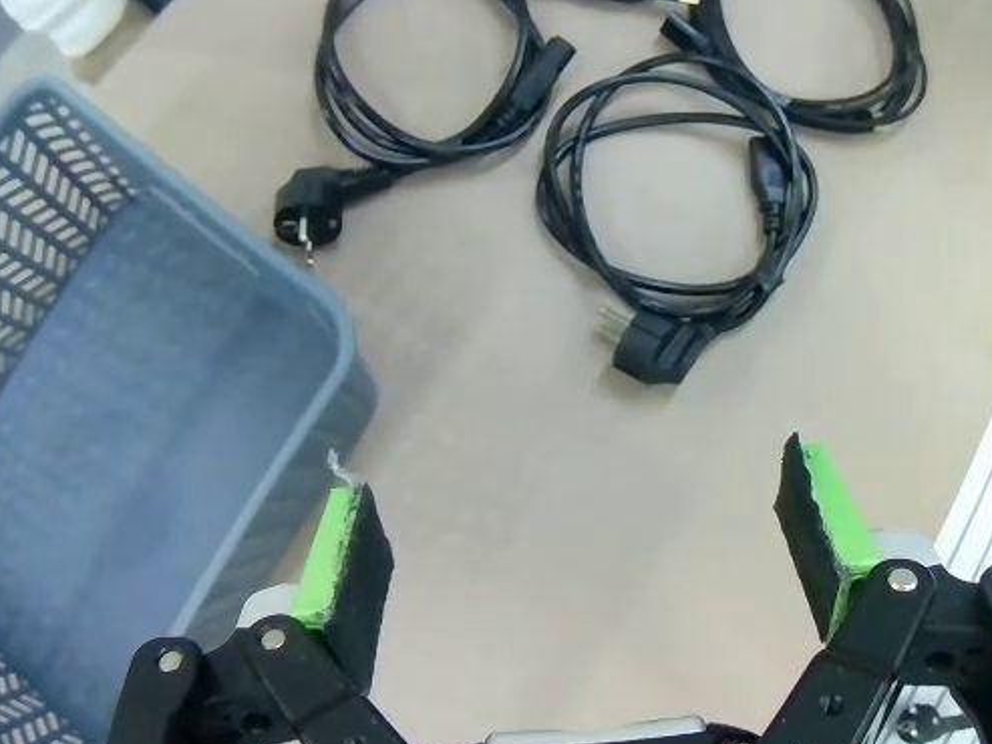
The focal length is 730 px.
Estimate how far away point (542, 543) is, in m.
0.360
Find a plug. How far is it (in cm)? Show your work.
Pixel: (658, 348)
Edges: (646, 383), (660, 316)
Size in pixels = sqrt((660 - 646)^2 + (383 - 316)^2) = 68 px
Real size: about 3.4 cm
Distance = focal length * real size / size in pixels = 730 * 3.4 / 68 = 36.5 cm
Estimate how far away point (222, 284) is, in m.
0.369
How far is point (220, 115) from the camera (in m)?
0.396
